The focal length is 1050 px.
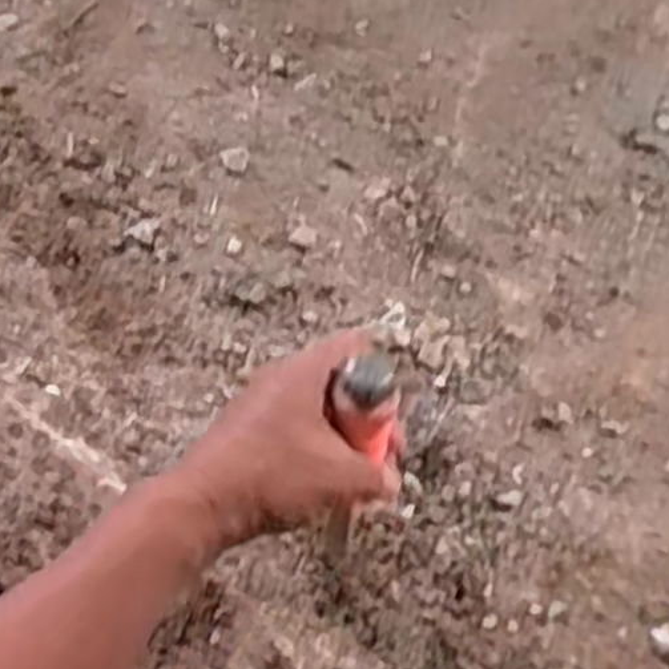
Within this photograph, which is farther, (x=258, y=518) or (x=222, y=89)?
(x=222, y=89)

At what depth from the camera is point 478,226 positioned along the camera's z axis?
0.808 meters

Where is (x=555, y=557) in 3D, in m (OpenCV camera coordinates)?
(0.134, 0.133, 0.678)

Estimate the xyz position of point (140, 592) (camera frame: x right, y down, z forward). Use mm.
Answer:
(-82, 106, 457)

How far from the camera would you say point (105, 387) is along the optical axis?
0.738 metres

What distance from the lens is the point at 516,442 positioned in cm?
71.7

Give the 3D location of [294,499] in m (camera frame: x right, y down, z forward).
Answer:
(-0.019, 0.075, 0.505)

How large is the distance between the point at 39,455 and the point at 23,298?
186mm

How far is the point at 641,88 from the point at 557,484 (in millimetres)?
352

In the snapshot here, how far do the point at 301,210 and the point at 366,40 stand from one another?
0.582 feet

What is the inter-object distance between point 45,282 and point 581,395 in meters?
0.397

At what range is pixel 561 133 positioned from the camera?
2.796ft

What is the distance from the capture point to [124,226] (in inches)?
31.81

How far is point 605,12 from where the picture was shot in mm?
874

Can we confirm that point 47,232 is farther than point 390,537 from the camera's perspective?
Yes

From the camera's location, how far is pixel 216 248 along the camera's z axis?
0.793m

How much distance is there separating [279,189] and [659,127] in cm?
31.3

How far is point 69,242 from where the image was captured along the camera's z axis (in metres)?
0.804

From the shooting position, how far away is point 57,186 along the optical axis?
0.817 m

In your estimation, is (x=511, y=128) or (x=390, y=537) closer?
(x=390, y=537)

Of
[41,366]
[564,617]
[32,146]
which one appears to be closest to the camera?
[564,617]

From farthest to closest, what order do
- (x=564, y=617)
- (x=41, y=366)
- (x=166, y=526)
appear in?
1. (x=41, y=366)
2. (x=564, y=617)
3. (x=166, y=526)

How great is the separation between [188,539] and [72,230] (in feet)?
1.291
